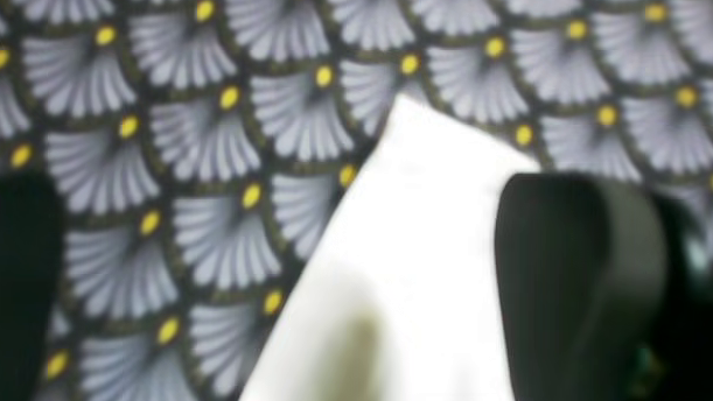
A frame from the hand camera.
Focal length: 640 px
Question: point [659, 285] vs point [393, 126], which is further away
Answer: Point [393, 126] is the more distant one.

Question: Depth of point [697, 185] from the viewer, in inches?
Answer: About 7.8 inches.

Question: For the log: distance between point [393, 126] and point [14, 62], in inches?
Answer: Just about 4.1 inches.

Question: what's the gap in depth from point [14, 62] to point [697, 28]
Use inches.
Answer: 2.0 inches, approximately.

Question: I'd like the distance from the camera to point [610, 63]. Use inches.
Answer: 8.0 inches or so.

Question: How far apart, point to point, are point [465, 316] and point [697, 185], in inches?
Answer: About 3.2 inches, straight-line.

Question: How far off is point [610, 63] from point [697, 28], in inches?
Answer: About 1.3 inches, straight-line.

